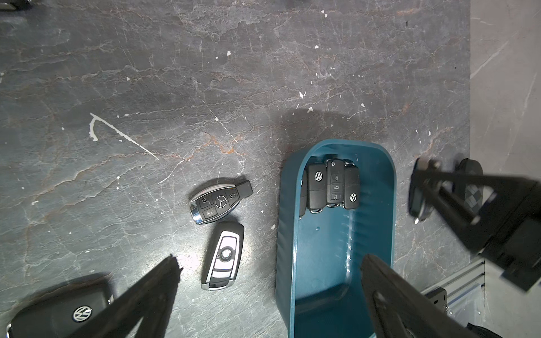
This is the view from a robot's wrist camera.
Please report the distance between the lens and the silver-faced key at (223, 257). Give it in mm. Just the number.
218

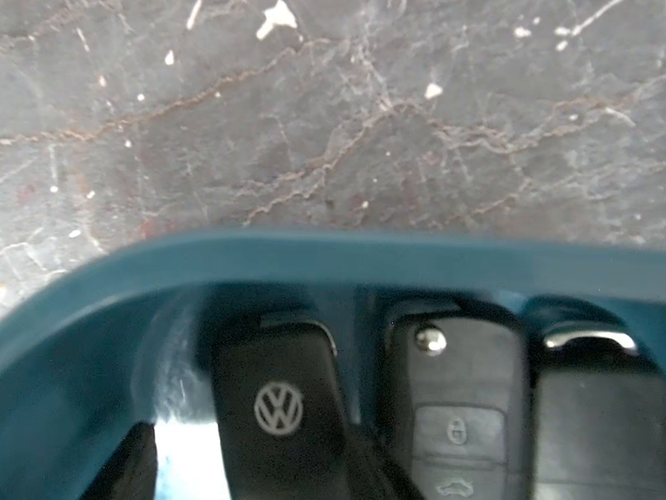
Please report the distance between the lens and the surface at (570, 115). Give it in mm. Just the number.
121

